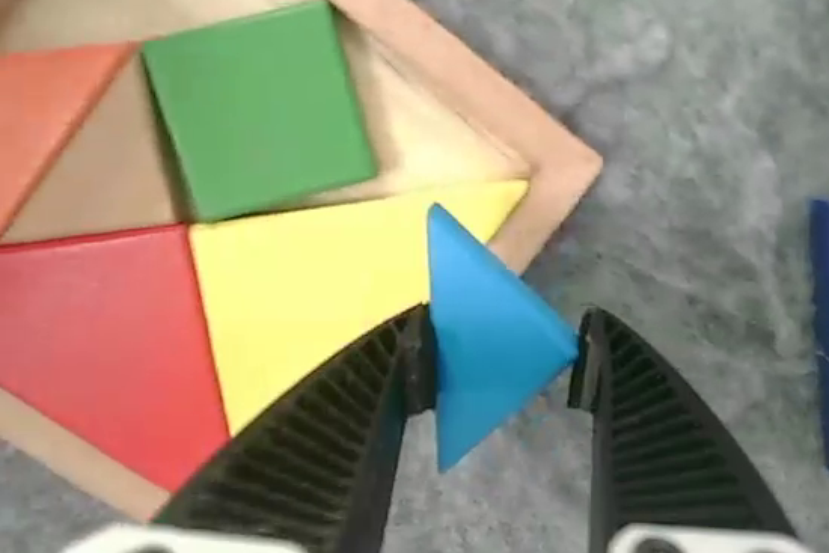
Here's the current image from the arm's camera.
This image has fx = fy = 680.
Does the green square fit in 8 cm of space side to side? (yes/no) Answer: Yes
I want to know how far the red triangle at pixel (106, 348) is from the green square at pixel (263, 115). Report lengths in cm. Digits only. Answer: 5.7
